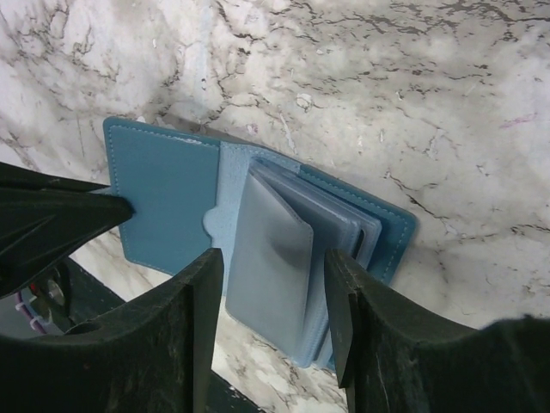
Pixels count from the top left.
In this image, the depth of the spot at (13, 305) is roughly fifty-one centimetres.
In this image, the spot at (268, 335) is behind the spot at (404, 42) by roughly six centimetres.
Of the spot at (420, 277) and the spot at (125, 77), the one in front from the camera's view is the spot at (420, 277).
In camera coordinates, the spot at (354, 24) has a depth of fourteen centimetres.
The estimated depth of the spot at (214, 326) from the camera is thirteen centimetres.
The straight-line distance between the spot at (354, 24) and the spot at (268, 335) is fifteen centimetres.
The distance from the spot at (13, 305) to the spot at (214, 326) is fifty-two centimetres.
